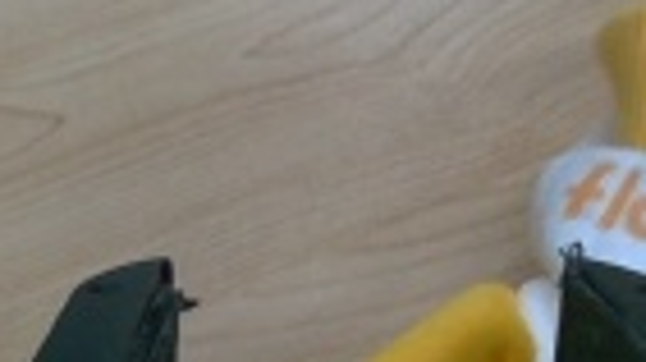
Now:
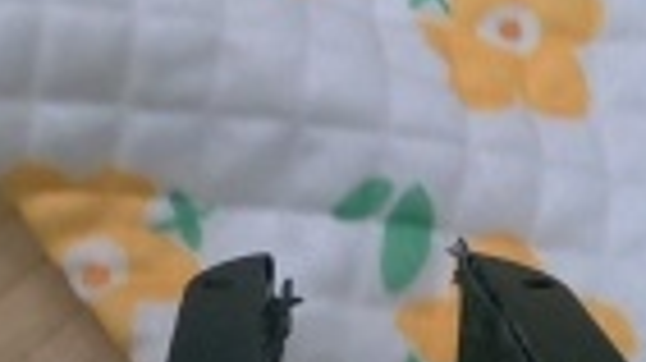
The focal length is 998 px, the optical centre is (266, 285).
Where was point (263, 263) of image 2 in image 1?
on the gripper
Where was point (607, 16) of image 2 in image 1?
out of view
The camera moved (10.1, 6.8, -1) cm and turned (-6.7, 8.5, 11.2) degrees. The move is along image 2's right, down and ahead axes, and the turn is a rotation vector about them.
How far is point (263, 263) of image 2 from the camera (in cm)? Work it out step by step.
Same point in image 1: it moves with the camera, so can't triangulate
Estimated depth: about 11.6 cm
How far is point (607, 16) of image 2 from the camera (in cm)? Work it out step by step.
Same point in image 1: out of view, so can't triangulate
Estimated depth: about 14.0 cm
